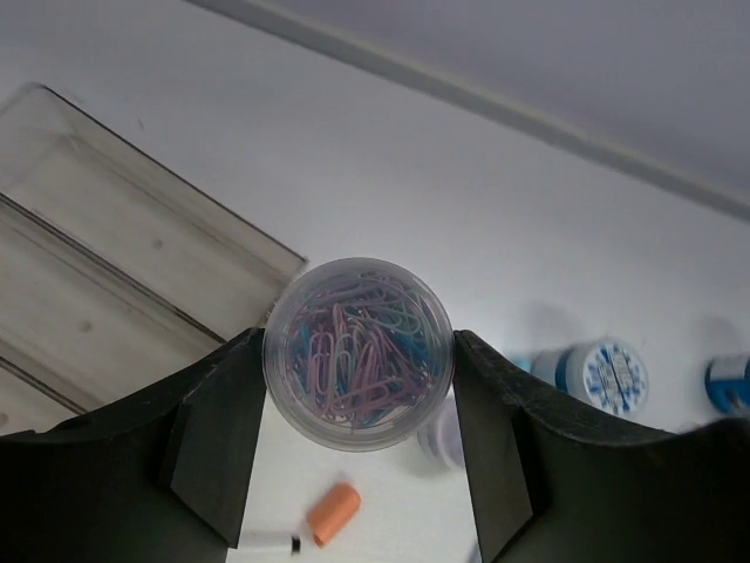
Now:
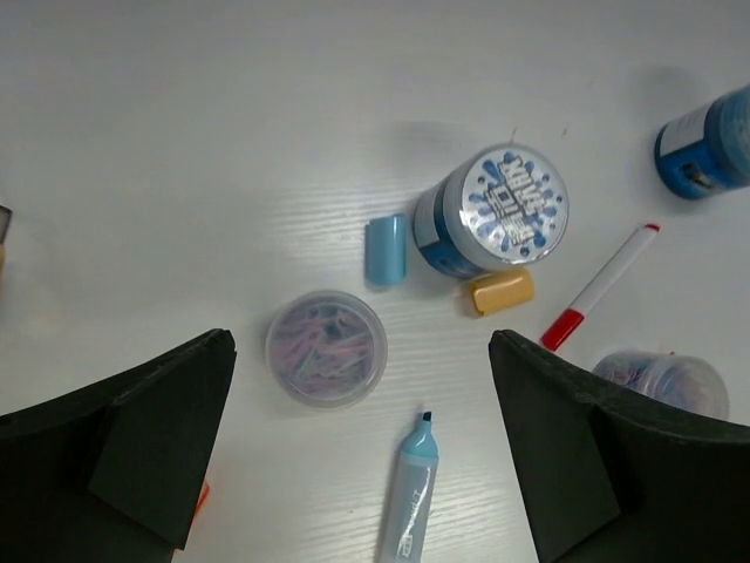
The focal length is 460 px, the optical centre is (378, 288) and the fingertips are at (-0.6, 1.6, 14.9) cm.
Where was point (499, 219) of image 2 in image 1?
[604, 387]
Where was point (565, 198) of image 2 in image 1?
[646, 387]
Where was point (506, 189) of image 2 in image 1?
[611, 369]
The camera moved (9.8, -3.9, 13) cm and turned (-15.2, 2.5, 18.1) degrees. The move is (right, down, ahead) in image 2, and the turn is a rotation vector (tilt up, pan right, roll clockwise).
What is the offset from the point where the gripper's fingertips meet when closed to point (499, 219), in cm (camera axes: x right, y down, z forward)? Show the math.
Same point in image 1: (604, 387)
Lens distortion: small
Corrected for the turn = (604, 387) rotated by (15.2, -2.5, -18.1) degrees = (580, 195)
Disparity in x = 580 - 499 = 81 px
Pixels from centre = 580 - 378 = 202 px
Depth = (focal length × move right - pixels from centre × move ahead) / disparity = (460 × 9.8 - 202 × 13) / 81 = (4508 - 2626) / 81 = 1882 / 81 = 23.2 cm
Right of the camera = (x - centre x) × depth / focal length = (499 - 378) × 23.2 / 460 = 6.1 cm
Down from the camera = (y - centre y) × depth / focal length = (219 - 288) × 23.2 / 460 = -3.5 cm
Offset = (right, down, depth) - fingertips = (6.1, -3.5, 23.2) - (-0.6, 1.6, 14.9) = (6.7, -5.1, 8.3) cm
Is that point where the fingertips would close? no
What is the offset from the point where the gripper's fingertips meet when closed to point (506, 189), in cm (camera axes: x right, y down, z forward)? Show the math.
Same point in image 1: (611, 369)
Lens distortion: small
Corrected for the turn = (611, 369) rotated by (15.2, -2.5, -18.1) degrees = (583, 175)
Disparity in x = 583 - 506 = 77 px
Pixels from centre = 583 - 378 = 205 px
Depth = (focal length × move right - pixels from centre × move ahead) / disparity = (460 × 9.8 - 205 × 13) / 77 = (4508 - 2665) / 77 = 1843 / 77 = 23.9 cm
Right of the camera = (x - centre x) × depth / focal length = (506 - 378) × 23.9 / 460 = 6.7 cm
Down from the camera = (y - centre y) × depth / focal length = (189 - 288) × 23.9 / 460 = -5.1 cm
Offset = (right, down, depth) - fingertips = (6.7, -5.1, 23.9) - (-0.6, 1.6, 14.9) = (7.3, -6.7, 9.0) cm
Is that point where the fingertips would close? no
